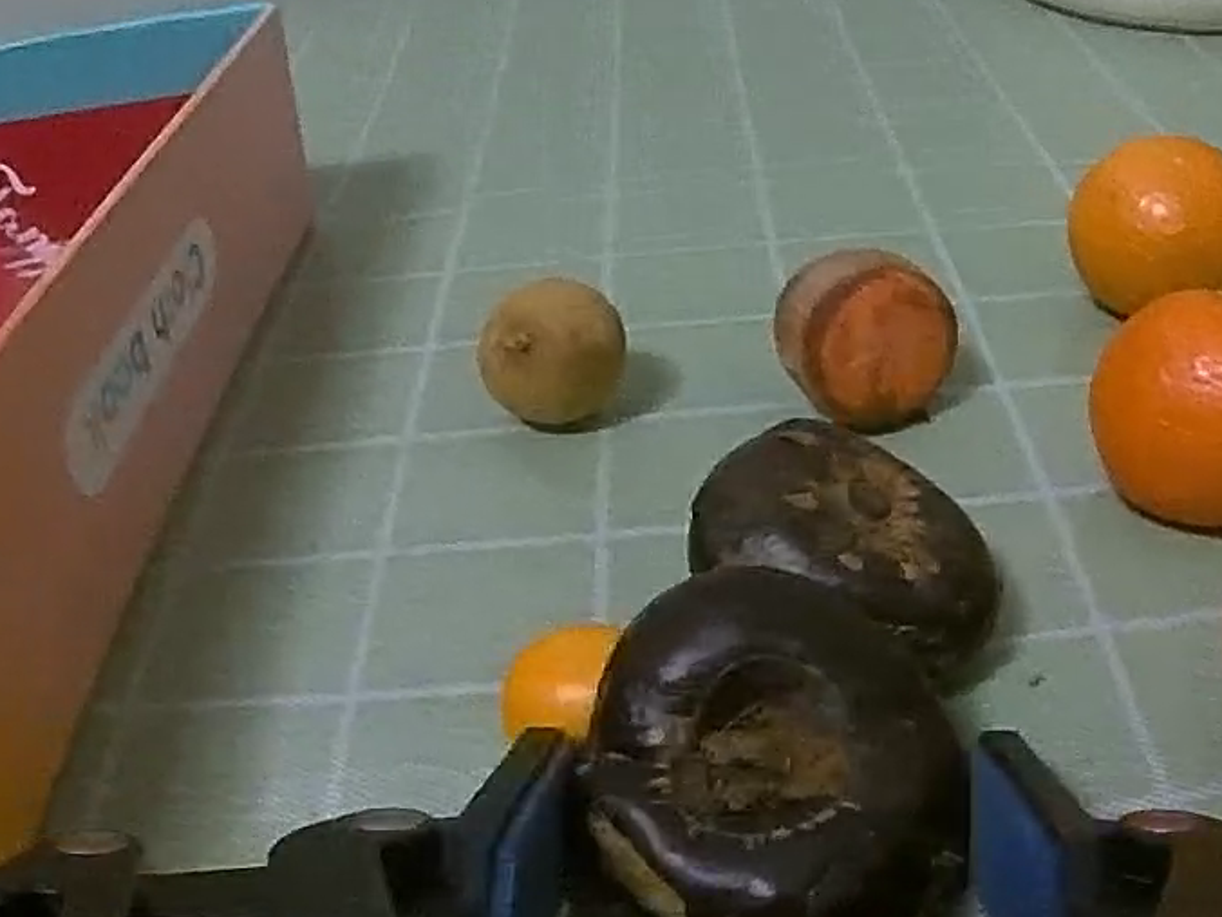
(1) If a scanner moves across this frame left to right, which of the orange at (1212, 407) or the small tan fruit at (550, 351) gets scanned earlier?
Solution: the small tan fruit
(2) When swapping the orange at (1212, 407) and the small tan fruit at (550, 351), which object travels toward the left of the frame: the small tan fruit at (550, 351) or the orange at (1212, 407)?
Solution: the orange
